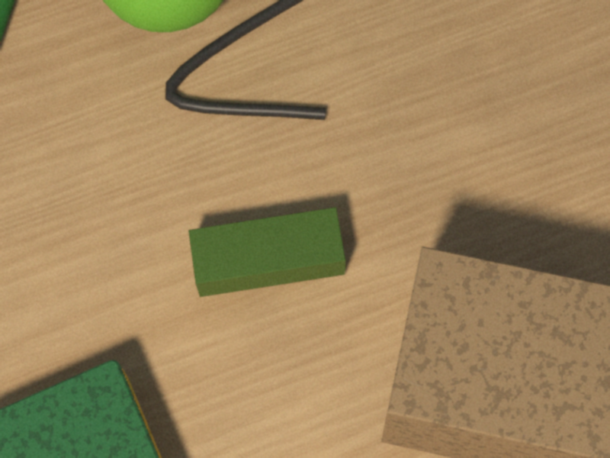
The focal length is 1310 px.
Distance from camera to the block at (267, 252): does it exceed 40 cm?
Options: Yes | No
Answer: Yes
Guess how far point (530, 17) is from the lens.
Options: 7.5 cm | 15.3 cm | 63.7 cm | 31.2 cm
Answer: 63.7 cm
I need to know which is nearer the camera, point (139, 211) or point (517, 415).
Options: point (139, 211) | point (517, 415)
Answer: point (517, 415)
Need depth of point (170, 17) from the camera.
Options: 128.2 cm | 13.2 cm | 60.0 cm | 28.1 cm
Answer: 60.0 cm
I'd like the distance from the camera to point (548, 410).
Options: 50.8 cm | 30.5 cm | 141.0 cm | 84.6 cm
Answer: 50.8 cm
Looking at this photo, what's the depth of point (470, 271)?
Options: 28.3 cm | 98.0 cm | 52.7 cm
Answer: 52.7 cm
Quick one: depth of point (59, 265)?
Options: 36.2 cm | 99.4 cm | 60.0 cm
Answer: 60.0 cm
